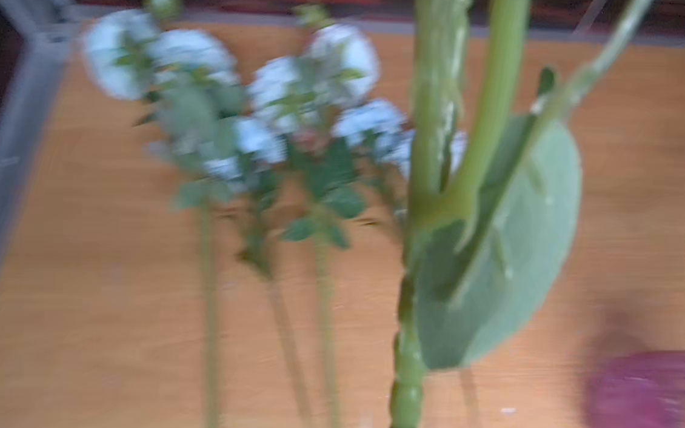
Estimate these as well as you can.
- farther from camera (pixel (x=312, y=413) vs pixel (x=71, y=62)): pixel (x=71, y=62)
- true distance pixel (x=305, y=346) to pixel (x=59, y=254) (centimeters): 23.7
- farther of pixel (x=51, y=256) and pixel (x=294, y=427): pixel (x=51, y=256)
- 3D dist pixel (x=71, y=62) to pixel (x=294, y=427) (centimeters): 44.2
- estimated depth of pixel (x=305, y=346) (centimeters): 35.7
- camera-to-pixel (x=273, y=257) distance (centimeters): 39.1
